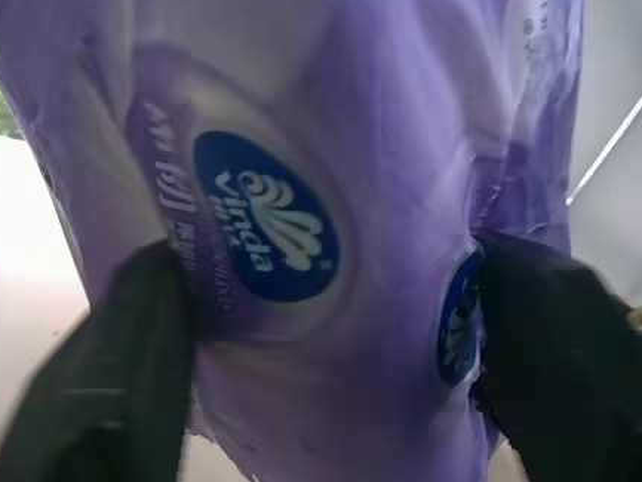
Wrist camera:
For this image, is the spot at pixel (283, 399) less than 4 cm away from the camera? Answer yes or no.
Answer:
No
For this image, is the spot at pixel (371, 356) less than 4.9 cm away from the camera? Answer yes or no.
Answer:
No
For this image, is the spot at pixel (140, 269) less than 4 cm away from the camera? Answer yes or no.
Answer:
No
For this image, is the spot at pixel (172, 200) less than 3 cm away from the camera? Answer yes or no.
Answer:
No
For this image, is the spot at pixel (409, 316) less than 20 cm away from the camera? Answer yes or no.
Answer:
Yes
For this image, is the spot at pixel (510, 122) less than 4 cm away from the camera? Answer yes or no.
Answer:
No
